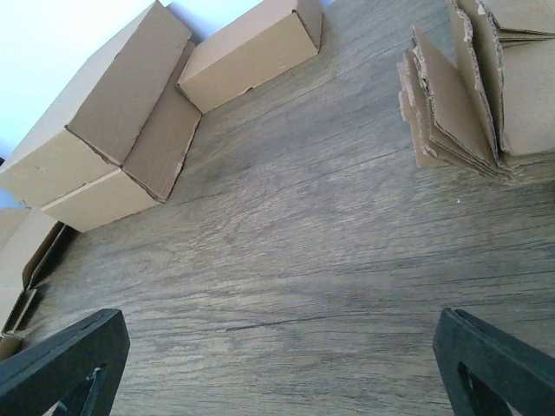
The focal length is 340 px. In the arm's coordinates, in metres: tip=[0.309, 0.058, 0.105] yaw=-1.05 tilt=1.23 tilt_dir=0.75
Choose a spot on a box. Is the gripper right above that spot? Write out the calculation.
Box: at (276, 35)
Going straight down, the gripper lands at: (393, 397)
Gap right in the picture ≈ -0.033 m
Gap up in the picture ≈ 0.344 m
Picture right, in the arm's axes = (cos(yaw), sin(yaw)) = (cos(-1.05), sin(-1.05)) = (0.498, -0.867)
Picture up, in the arm's axes = (-sin(yaw), cos(yaw)) = (0.867, 0.498)
Move = gap right * picture right + gap up * picture up = -0.033 * (0.498, -0.867) + 0.344 * (0.867, 0.498) = (0.282, 0.200) m
Target = tip + move = (0.309, 0.058) + (0.282, 0.200) = (0.591, 0.258) m
Distance to move = sqrt(0.282^2 + 0.200^2) = 0.346 m
Lined up (within 0.02 m)? 0.346 >= 0.02, so no
